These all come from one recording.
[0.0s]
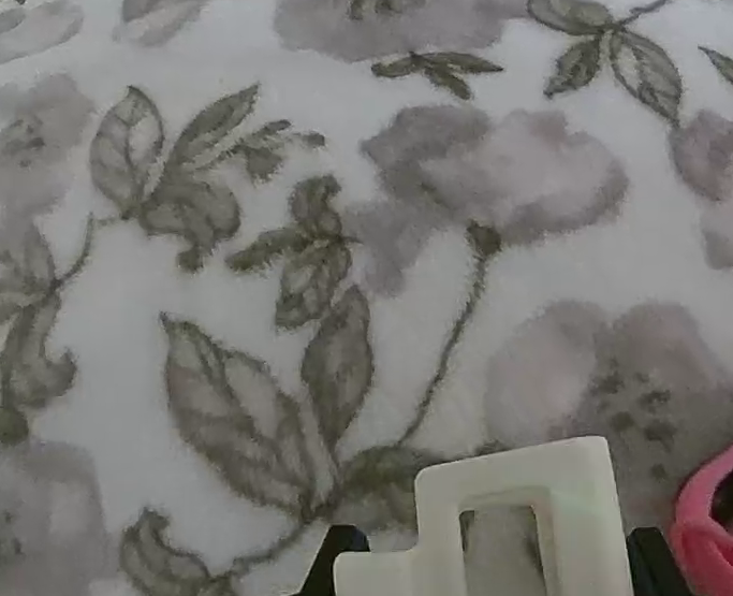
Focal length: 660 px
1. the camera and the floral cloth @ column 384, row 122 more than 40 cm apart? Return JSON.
{"value": false}
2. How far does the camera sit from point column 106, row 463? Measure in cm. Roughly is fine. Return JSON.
{"value_cm": 16}
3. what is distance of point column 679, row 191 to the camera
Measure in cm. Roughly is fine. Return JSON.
{"value_cm": 16}
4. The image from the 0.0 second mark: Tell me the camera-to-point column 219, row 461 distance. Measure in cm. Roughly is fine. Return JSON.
{"value_cm": 15}
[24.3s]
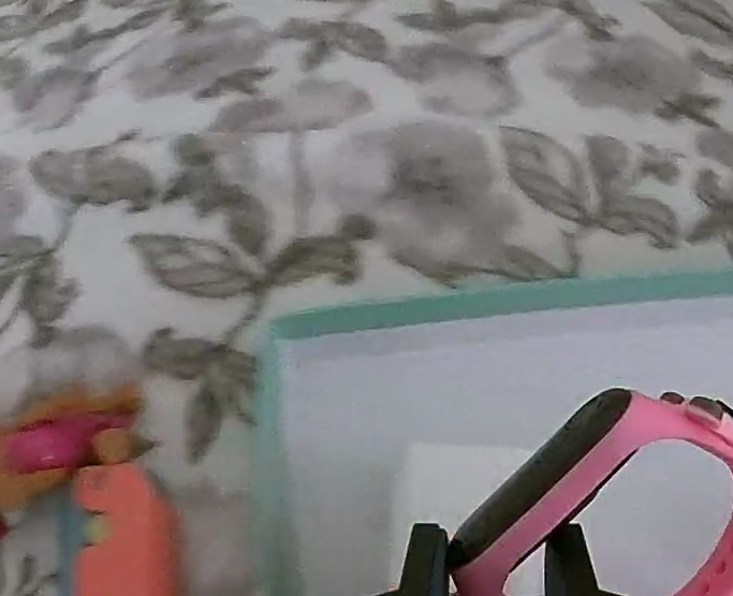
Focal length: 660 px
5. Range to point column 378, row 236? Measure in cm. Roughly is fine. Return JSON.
{"value_cm": 25}
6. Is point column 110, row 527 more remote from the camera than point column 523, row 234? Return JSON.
{"value": false}
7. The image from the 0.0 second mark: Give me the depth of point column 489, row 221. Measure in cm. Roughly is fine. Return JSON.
{"value_cm": 16}
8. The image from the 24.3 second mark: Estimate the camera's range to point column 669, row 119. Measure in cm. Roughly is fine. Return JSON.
{"value_cm": 28}
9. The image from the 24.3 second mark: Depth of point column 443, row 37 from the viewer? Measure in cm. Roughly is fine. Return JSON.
{"value_cm": 31}
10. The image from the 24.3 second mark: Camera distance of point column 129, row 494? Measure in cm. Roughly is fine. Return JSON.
{"value_cm": 19}
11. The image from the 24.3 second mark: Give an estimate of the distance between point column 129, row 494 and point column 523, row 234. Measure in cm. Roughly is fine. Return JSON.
{"value_cm": 17}
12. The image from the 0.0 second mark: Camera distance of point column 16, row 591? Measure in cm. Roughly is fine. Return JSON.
{"value_cm": 15}
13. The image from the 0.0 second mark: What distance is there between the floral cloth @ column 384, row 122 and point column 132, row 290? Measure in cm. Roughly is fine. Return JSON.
{"value_cm": 8}
